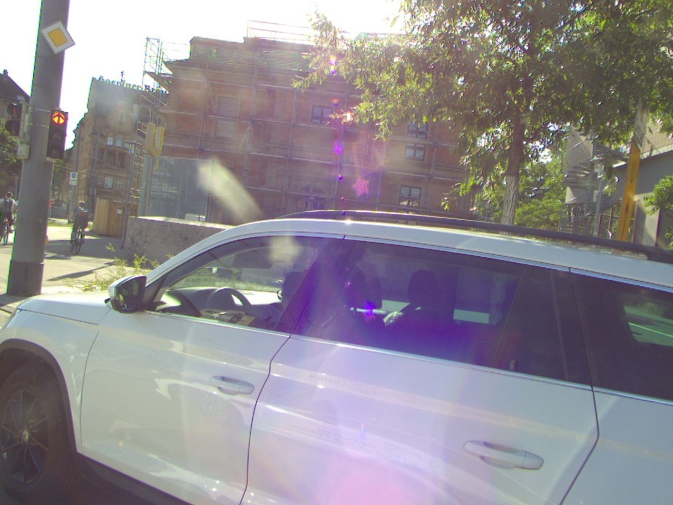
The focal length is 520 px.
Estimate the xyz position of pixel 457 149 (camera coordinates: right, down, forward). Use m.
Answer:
(1.15, -0.93, 4.89)

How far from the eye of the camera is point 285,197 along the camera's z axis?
107 ft

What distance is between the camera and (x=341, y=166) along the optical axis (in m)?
31.7

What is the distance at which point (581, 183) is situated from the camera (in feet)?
98.7

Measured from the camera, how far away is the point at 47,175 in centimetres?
909

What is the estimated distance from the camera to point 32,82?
8959 millimetres

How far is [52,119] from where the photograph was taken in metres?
8.82

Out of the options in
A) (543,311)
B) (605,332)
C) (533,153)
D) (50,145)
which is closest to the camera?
(605,332)

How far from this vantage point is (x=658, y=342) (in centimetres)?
164

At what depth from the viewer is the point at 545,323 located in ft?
5.45

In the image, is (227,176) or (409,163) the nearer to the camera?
(227,176)

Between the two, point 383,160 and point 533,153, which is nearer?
point 533,153

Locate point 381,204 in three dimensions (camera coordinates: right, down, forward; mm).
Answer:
(2793, -2837, 32085)

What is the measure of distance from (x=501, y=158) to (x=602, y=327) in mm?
3952

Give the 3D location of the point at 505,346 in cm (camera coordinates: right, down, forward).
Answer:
(100, 54, 308)

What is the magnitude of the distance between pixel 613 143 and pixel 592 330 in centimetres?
337

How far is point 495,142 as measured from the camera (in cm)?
558

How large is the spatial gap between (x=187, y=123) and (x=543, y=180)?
31.6 meters

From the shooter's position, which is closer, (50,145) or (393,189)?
(50,145)

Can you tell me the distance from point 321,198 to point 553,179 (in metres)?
26.8

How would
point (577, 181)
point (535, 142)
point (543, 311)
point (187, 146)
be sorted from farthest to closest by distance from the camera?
point (187, 146), point (577, 181), point (535, 142), point (543, 311)

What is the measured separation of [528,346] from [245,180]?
31591 millimetres

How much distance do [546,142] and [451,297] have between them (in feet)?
12.2
